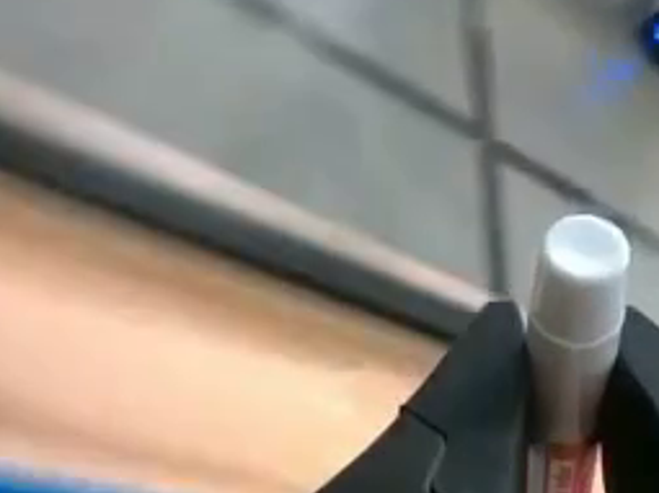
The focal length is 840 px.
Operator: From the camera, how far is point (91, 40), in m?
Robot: 1.59
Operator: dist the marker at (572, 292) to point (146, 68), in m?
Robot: 1.63
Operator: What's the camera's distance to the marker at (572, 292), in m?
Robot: 0.08
